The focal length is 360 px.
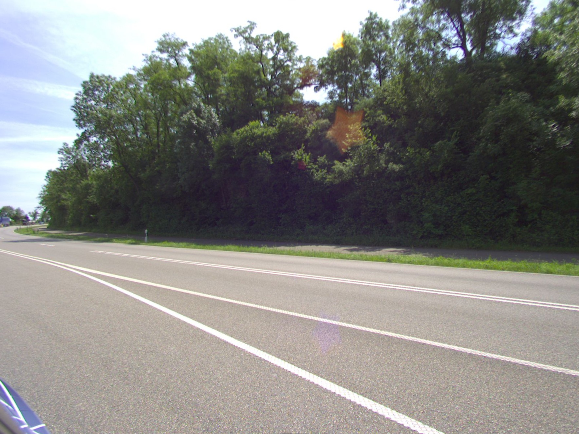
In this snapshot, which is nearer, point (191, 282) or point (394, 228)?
point (191, 282)

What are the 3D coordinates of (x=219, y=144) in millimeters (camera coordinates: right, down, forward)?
(-5368, -5405, 27813)

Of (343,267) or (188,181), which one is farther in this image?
(188,181)

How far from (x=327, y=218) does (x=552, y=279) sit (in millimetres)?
16178

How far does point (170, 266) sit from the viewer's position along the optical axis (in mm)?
13875

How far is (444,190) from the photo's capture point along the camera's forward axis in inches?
754

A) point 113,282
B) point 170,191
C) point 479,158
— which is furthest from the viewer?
point 170,191

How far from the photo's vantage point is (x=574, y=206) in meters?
15.6

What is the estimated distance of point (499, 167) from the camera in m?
17.5

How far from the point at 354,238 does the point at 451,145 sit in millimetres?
7269

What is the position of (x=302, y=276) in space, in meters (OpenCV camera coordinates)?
(0.37, 1.66, 10.35)

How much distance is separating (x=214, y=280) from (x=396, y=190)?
46.1ft

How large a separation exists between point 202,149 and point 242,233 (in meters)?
7.69

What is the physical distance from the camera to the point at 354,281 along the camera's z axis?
931 cm

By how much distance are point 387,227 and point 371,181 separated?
294cm

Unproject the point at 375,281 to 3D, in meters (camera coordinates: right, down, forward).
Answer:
(2.19, 1.59, 9.17)

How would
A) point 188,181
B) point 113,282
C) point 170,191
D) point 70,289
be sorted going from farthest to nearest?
point 170,191
point 188,181
point 113,282
point 70,289

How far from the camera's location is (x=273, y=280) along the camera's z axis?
9.84m

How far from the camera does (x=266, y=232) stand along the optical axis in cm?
2771

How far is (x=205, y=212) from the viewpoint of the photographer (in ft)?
110

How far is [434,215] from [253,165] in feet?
43.4

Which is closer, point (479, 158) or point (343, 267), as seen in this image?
point (343, 267)

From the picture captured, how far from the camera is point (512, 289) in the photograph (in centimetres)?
771
